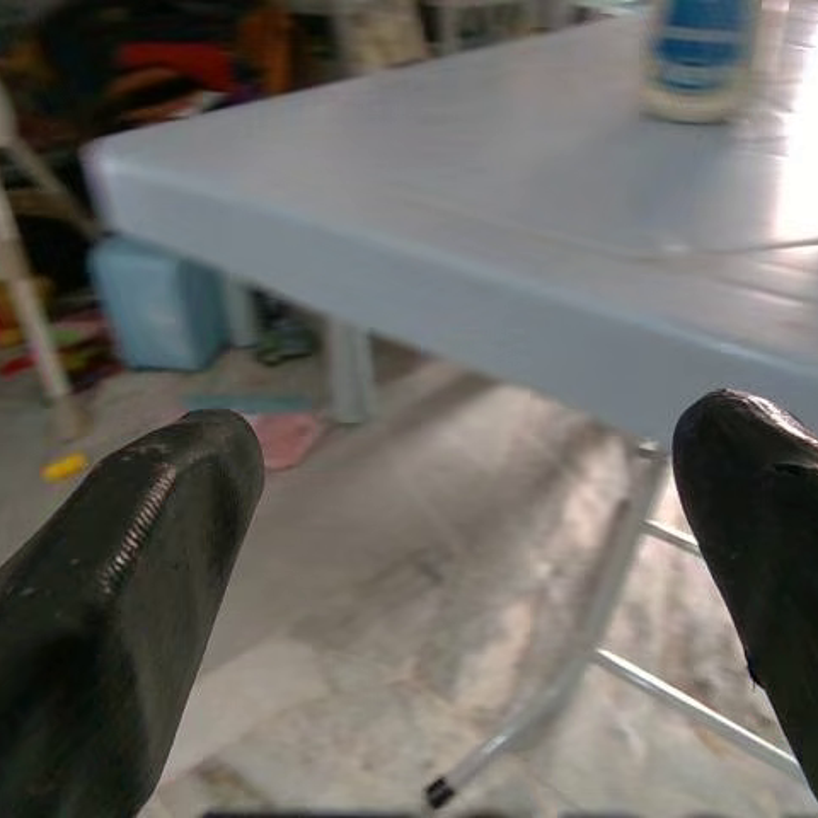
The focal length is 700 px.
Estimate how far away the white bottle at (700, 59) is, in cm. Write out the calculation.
True size ≈ 5.0 cm
Edge pixels: (644, 56), (750, 63)
Size in the image = √((750 − 644)² + (63 − 56)²) = 106 px
Depth = focal length × true size / size in the image = 700 × 5.0 / 106 = 33.0 cm
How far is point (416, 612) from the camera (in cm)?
101.7
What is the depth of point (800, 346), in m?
0.186
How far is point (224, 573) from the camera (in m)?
0.091
